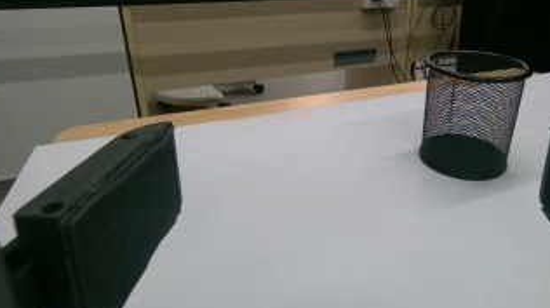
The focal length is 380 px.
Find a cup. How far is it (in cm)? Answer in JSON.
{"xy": [476, 80], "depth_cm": 30.3}
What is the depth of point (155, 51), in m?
1.373
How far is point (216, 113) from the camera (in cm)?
51.8
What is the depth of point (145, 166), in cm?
7.4
